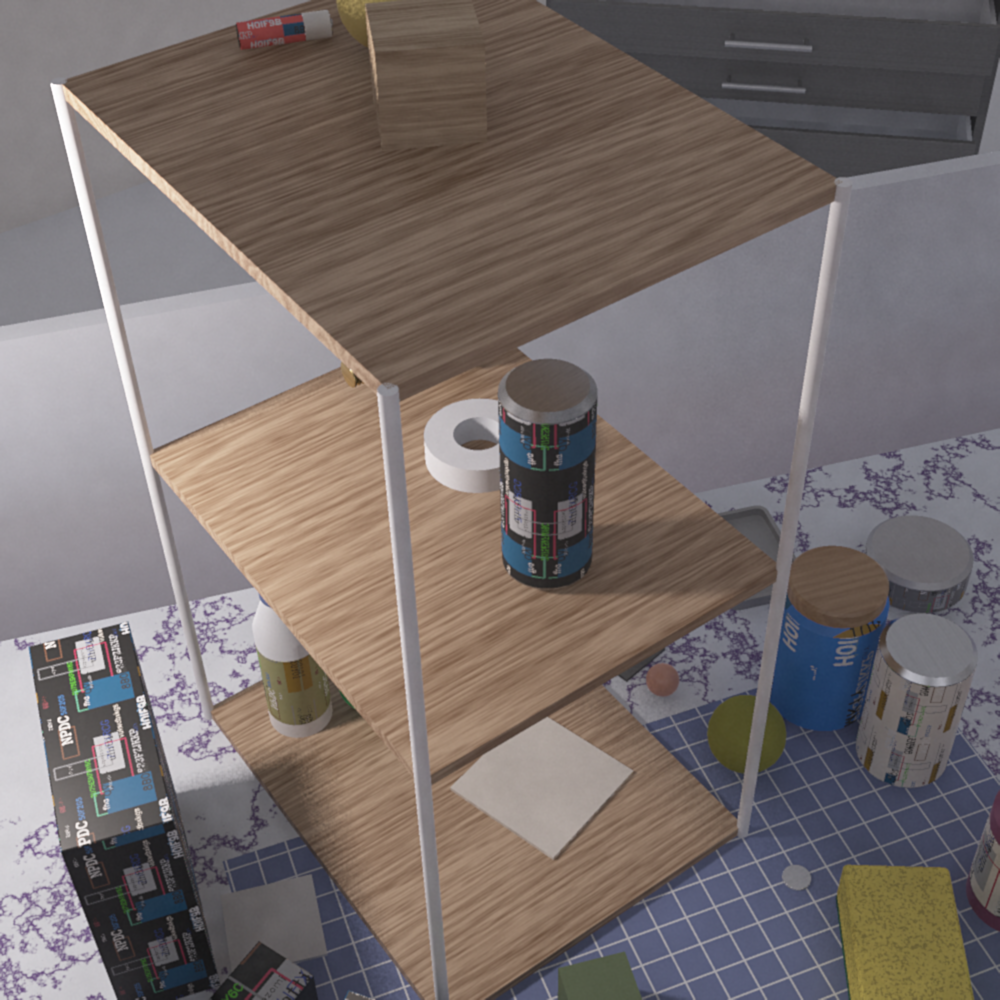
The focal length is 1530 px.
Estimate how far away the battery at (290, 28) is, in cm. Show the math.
Actual span ≈ 5.1 cm
Edge pixels: (237, 36), (332, 22)
Span in pixels = √((332 − 237)² + (36 − 22)²) = 96 px
Depth = focal length × actual span / span in pixels = 1530 × 5.1 / 96 = 81.3 cm
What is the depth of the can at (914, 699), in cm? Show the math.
Actual span ≈ 6.4 cm
Edge pixels: (868, 688), (962, 712)
Span in pixels = √((962 − 868)² + (712 − 688)²) = 97 px
Depth = focal length × actual span / span in pixels = 1530 × 6.4 / 97 = 100.9 cm
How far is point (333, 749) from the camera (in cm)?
112.6
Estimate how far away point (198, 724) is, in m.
1.16
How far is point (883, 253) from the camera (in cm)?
139.0
